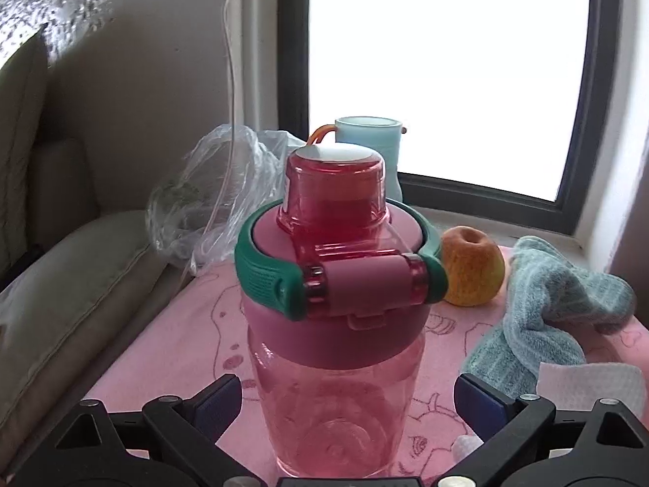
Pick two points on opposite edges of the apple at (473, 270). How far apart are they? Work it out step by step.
True size ≈ 7.7 cm
Opposite edges: (470, 227), (476, 306)
Size in pixels = √((476 − 470)² + (306 − 227)²) = 79 px
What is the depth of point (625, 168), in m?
0.343
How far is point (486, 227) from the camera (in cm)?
50.7
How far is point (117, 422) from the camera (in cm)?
8.0
